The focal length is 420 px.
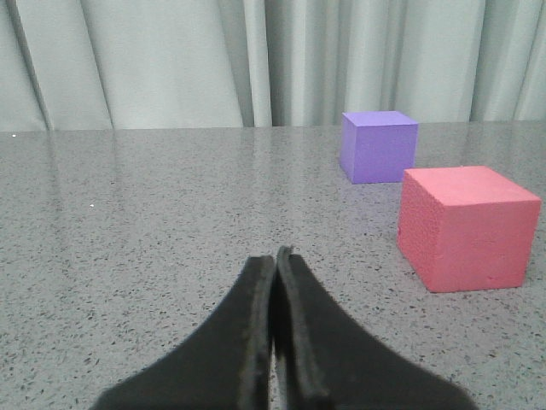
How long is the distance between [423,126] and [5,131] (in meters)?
0.621

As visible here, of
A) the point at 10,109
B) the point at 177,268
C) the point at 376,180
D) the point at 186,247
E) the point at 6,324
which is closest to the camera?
the point at 6,324

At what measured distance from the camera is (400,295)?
0.255 m

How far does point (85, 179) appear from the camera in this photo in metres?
0.445

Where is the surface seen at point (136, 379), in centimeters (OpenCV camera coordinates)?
(-2.0, 2.8, 6.2)

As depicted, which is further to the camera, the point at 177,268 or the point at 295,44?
the point at 295,44

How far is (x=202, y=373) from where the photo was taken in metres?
0.063

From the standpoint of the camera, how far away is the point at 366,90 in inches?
25.09

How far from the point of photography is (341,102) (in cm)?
66.5

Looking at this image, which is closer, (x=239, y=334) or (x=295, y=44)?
(x=239, y=334)

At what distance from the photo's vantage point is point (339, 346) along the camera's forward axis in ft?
0.235

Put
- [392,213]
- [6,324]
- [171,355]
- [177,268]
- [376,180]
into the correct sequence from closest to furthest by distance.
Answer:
[171,355], [6,324], [177,268], [392,213], [376,180]

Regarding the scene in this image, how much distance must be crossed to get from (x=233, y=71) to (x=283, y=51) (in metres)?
0.082

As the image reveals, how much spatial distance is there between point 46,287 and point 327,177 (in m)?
0.275

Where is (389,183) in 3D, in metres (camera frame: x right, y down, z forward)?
(0.116, -0.003, 0.420)

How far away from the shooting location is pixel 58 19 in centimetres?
57.0

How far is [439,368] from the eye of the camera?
0.667ft

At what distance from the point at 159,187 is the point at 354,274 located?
0.753ft

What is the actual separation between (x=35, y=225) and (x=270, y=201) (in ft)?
0.654

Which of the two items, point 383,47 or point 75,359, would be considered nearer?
point 75,359

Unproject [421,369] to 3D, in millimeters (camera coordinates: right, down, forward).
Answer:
(23, 29, 66)

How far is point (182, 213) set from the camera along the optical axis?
1.202 ft

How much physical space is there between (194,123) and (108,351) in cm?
46.2
